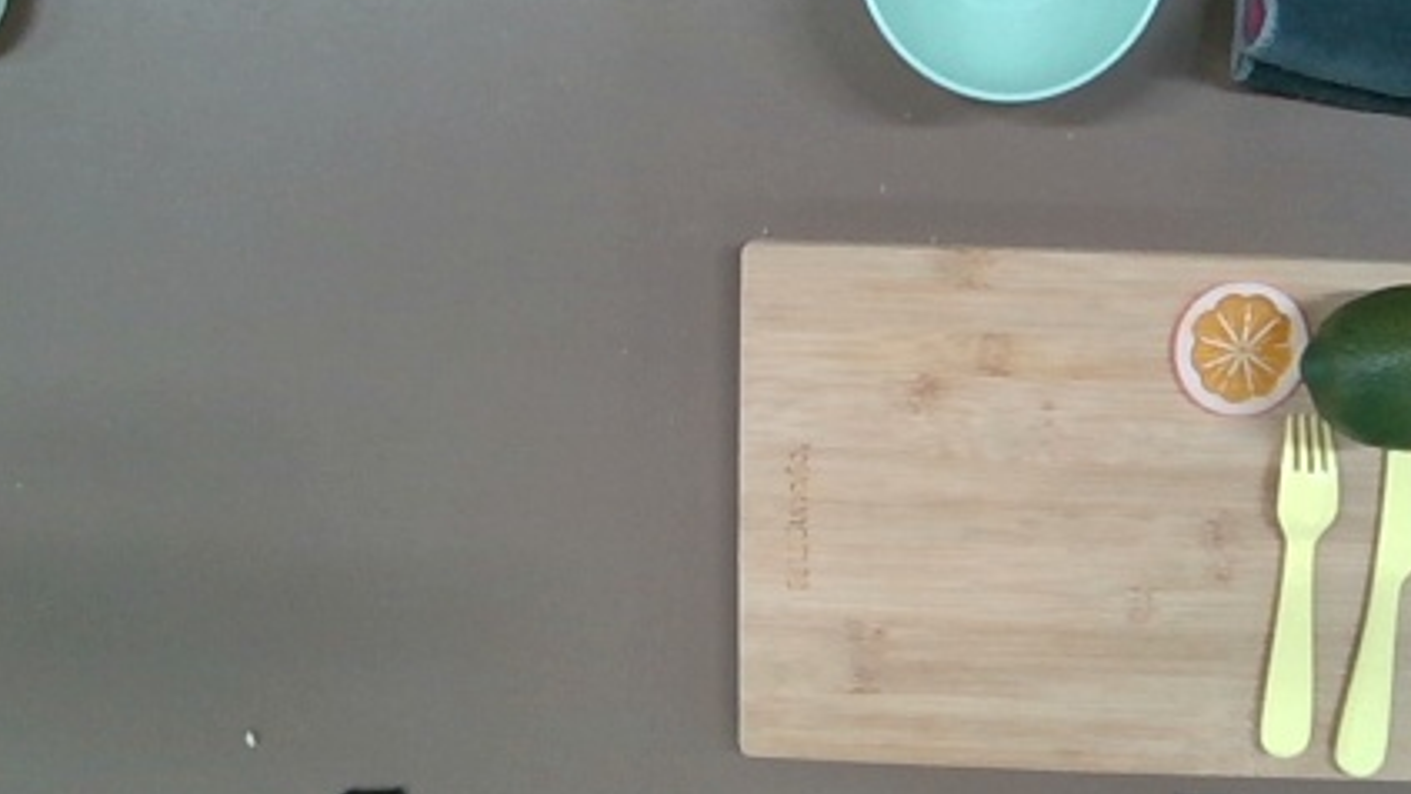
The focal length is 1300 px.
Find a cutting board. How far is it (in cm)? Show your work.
Location: (1009, 552)
Opposite edges: (1111, 772), (1128, 255)
Span in the image = √((1128 − 1111)² + (772 − 255)²) = 517 px
Actual span ≈ 23.7 cm
Distance = focal length × actual span ÷ span in the image = 1300 × 23.7 ÷ 517 = 59.6 cm
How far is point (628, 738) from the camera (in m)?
0.610
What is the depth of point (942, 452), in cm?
56.3
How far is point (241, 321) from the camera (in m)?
0.580
